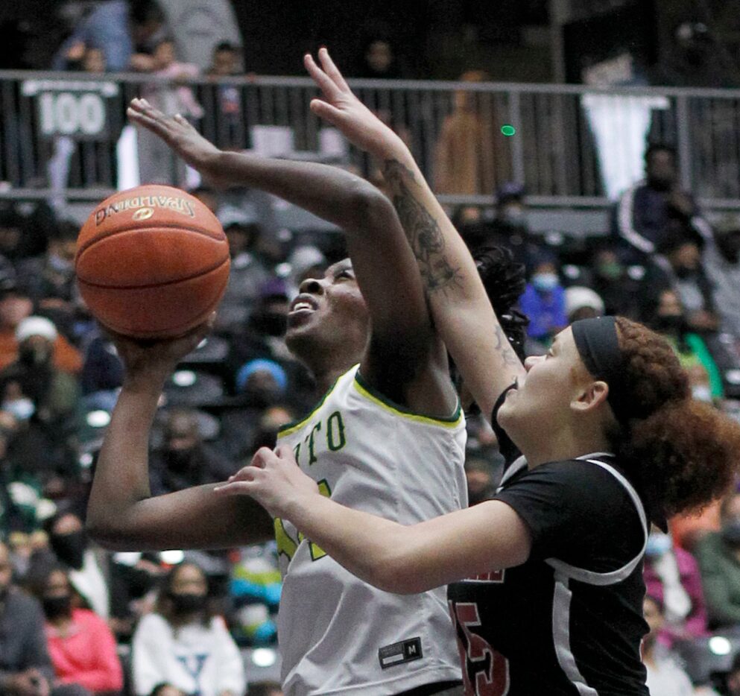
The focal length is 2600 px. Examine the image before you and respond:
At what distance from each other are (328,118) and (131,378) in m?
0.93

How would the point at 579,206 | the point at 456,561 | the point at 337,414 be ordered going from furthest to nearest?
the point at 579,206, the point at 337,414, the point at 456,561

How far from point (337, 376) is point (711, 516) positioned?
29.3 feet

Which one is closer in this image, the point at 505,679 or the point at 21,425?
the point at 505,679

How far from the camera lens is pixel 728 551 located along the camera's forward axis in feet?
48.1

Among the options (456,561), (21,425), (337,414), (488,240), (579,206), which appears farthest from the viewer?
(579,206)

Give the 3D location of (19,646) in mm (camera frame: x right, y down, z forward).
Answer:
(-1637, 1392, 12117)

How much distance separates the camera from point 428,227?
6.24m

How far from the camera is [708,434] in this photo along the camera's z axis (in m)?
5.14

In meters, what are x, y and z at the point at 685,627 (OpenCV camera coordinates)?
(1.72, 1.52, 14.15)

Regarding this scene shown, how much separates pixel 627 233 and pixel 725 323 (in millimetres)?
1006

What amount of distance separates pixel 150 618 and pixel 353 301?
6441mm

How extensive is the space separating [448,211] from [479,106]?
154cm

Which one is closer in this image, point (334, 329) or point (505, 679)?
point (505, 679)

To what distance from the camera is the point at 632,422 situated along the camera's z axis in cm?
527

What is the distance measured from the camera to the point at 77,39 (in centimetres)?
1916

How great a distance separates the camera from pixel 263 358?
15999 mm

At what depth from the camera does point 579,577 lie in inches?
202

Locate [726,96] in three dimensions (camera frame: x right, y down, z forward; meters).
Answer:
(2.99, -2.10, 21.74)

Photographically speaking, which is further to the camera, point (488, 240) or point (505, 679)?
point (488, 240)

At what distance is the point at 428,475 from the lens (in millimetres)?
5974

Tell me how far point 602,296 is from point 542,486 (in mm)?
13495

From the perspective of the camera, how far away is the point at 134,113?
6.04 metres
